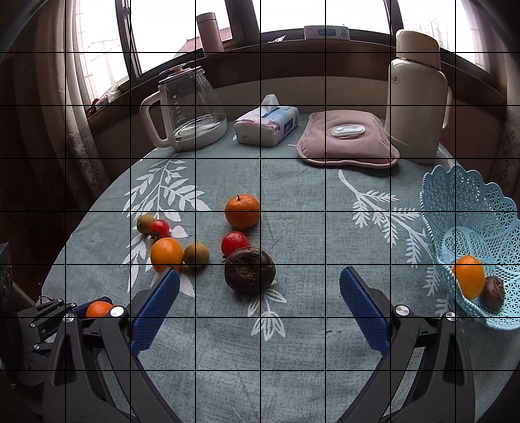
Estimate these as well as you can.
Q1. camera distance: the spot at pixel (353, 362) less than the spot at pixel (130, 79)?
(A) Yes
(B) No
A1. A

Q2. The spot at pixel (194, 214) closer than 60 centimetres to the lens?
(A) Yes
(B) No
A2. A

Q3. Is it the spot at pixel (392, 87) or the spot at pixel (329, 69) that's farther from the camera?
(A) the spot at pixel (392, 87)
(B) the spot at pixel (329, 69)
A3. B

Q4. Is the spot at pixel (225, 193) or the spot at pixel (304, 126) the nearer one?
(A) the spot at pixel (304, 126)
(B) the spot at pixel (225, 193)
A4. B

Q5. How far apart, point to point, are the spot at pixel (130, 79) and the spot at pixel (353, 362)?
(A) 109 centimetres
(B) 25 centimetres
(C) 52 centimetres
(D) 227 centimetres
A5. A

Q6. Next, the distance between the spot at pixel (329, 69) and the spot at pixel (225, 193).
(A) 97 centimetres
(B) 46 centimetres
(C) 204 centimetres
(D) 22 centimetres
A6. B

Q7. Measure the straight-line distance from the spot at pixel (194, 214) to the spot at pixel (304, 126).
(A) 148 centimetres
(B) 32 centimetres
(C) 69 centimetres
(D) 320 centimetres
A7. B

